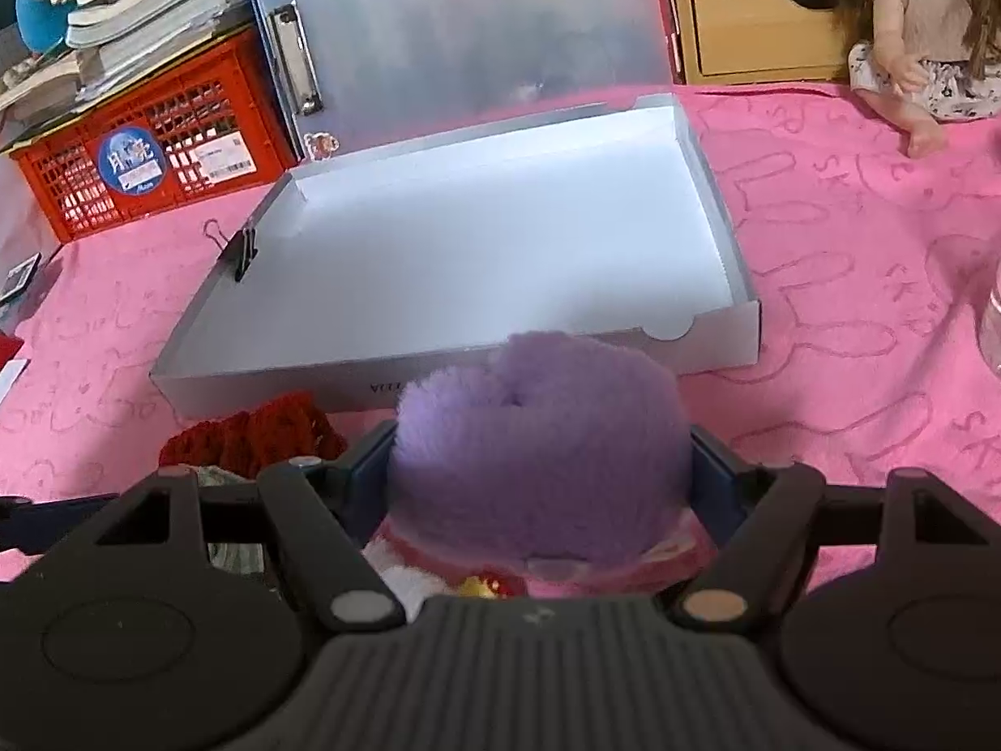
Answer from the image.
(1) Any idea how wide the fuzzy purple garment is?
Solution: approximately 60 millimetres
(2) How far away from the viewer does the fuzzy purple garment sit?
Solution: approximately 112 millimetres
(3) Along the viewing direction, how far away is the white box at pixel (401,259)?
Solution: approximately 355 millimetres
